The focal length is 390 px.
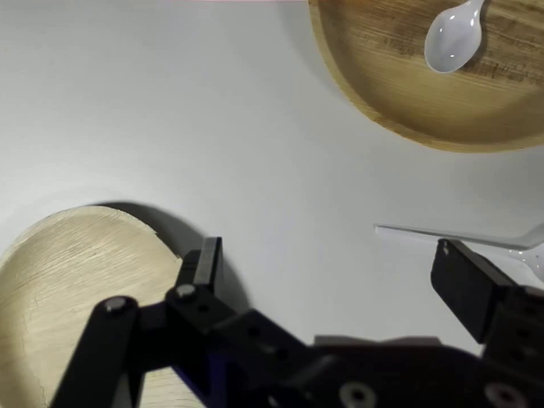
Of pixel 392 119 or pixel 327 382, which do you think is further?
pixel 392 119

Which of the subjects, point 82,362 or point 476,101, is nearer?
point 82,362

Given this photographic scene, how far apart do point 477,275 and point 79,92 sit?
0.353 m

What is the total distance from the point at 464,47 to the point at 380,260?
169 mm

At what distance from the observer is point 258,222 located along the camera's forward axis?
0.333 m

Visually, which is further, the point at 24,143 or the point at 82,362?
the point at 24,143

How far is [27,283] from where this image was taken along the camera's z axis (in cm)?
36.8

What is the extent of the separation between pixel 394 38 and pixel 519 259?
192mm

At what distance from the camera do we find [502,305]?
0.108 m

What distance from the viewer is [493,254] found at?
1.003 ft

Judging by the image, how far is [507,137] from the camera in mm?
280

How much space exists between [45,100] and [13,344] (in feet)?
0.796

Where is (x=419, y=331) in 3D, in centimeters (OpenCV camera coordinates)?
(11.8, 10.3, 31.9)

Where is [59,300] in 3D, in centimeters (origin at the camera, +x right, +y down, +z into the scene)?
(-20.7, 9.4, 36.7)

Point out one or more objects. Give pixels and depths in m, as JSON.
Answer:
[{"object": "brown wooden plate", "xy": [482, 124], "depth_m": 0.291}, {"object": "paler round plate", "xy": [35, 301], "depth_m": 0.369}]

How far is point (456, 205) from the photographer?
309mm

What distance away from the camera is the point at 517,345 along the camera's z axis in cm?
9.1

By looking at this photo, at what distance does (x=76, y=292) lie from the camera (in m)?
0.364
